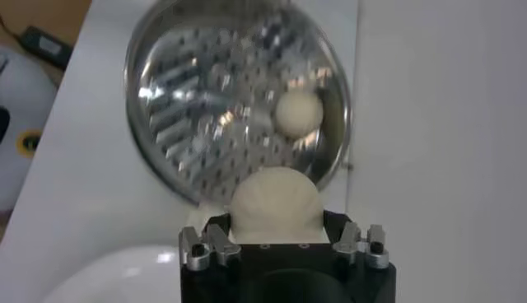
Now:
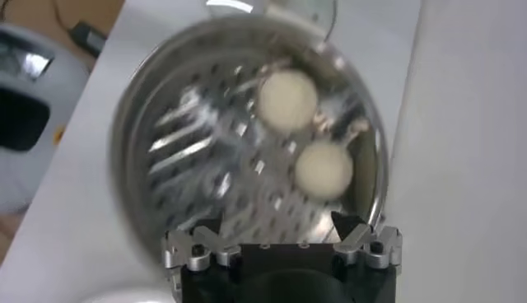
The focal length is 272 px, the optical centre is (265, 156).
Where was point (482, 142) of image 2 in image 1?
[421, 86]
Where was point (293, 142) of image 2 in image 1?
[271, 91]
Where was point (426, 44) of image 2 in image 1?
[367, 18]
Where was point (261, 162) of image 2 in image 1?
[247, 108]
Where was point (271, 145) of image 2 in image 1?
[252, 95]
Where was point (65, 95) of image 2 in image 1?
[26, 99]
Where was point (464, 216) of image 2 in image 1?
[415, 147]
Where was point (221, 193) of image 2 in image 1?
[216, 138]
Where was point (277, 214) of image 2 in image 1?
[265, 152]
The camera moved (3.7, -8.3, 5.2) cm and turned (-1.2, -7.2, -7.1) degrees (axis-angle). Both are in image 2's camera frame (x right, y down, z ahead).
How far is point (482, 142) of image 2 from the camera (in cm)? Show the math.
Match in image 1: (421, 86)
Lens distortion: small
With the camera's turn undone = (421, 86) rotated by (1.2, 7.2, 7.1) degrees = (480, 97)
Disparity in y = 97 - 142 = -45 px
Pixels from centre = 97 - 156 = -59 px
Depth = (focal length * move down - pixels from centre * move ahead) / disparity = (272 * (-8.3) - (-59) * 5.2) / (-45) = (-2257.6 - (-306.8)) / (-45) = -1950.8 / (-45) = 43.4 cm
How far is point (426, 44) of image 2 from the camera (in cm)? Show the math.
Match in image 1: (367, 18)
Lens distortion: small
With the camera's turn undone = (367, 18) rotated by (1.2, 7.2, 7.1) degrees = (428, 19)
Disparity in y = 19 - 44 = -25 px
Pixels from centre = 19 - 156 = -137 px
Depth = (focal length * move down - pixels from centre * move ahead) / disparity = (272 * (-8.3) - (-137) * 5.2) / (-25) = (-2257.6 - (-712.4)) / (-25) = -1545.2 / (-25) = 61.8 cm
